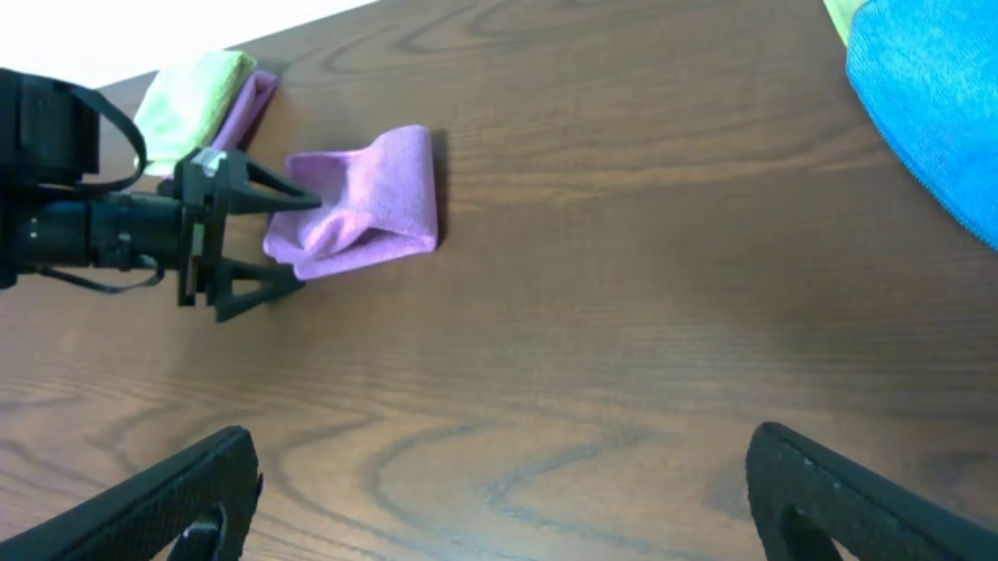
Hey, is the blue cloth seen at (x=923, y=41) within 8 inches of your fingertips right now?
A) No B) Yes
A)
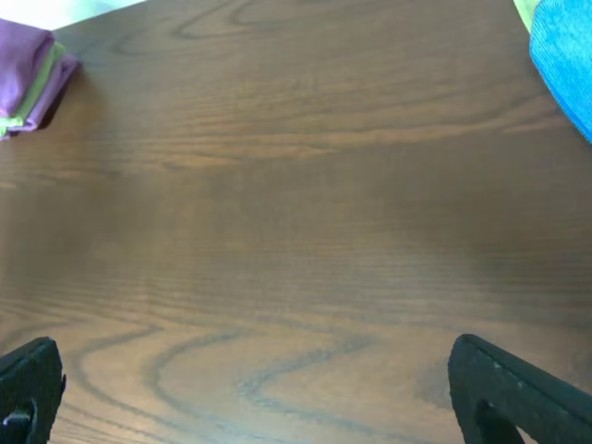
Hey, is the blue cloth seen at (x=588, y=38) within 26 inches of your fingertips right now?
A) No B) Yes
B)
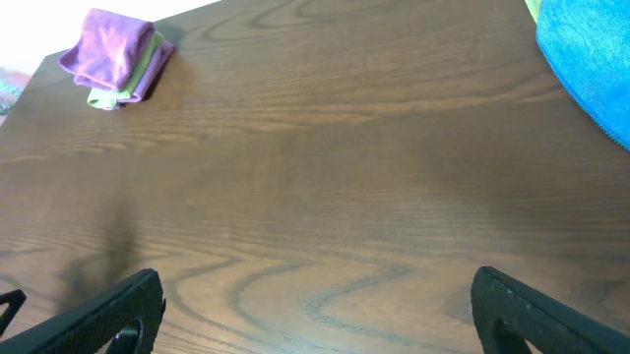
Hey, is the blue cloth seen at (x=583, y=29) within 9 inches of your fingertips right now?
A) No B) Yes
A)
